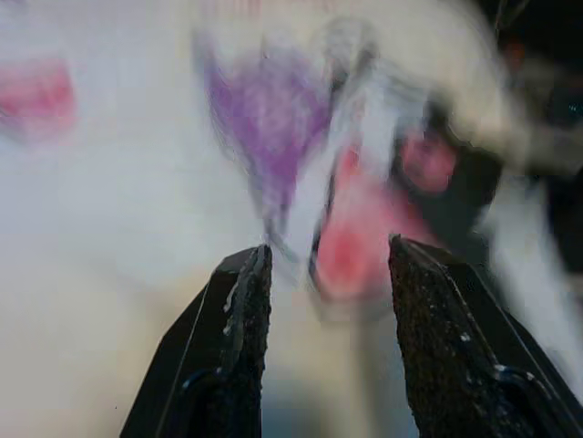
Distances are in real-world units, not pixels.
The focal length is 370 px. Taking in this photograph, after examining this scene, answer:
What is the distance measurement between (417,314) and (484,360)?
0.88 inches

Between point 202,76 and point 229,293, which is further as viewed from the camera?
point 202,76

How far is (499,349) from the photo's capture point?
6.1cm

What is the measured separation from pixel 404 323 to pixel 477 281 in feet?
0.086

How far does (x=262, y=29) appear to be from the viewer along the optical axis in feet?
0.967

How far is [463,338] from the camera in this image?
6.3cm

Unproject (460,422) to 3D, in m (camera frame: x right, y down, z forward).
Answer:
(0.029, 0.035, 0.064)

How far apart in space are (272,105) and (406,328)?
178mm

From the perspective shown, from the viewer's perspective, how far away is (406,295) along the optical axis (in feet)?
0.296

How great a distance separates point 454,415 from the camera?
66 millimetres

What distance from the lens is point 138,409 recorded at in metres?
0.058

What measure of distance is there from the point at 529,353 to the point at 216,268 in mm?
62

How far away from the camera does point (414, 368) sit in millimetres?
83

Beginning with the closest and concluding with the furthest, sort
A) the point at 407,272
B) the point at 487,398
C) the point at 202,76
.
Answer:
the point at 487,398, the point at 407,272, the point at 202,76

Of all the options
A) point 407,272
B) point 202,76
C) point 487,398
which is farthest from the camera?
point 202,76

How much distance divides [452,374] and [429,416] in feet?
0.046

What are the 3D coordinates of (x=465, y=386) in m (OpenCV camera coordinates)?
(0.029, 0.028, 0.063)

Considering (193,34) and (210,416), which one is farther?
(193,34)

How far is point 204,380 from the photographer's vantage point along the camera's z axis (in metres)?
0.061

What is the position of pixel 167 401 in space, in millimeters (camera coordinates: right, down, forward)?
(-20, 28, 58)

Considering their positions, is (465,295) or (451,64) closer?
(465,295)

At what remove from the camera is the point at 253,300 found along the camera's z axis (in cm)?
8.3
